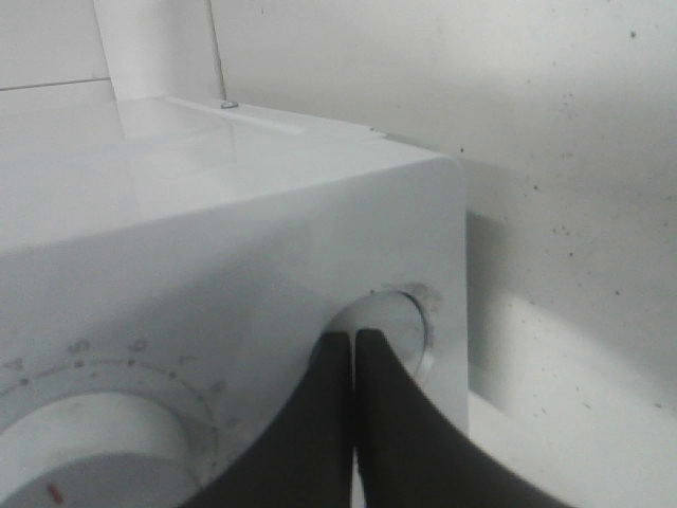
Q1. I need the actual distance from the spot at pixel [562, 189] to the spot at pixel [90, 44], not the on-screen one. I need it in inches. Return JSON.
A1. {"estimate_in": 30.8}

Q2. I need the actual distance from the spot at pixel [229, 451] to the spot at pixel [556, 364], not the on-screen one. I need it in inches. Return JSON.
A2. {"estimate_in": 3.3}

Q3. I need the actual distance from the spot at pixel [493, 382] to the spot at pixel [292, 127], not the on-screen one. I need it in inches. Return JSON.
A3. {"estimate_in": 4.4}

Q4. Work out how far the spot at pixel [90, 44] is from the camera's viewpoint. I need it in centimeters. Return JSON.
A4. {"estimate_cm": 74.7}

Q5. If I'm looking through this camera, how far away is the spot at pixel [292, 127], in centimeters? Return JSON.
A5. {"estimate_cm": 19.5}

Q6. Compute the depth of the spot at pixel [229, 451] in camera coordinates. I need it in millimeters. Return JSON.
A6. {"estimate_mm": 109}

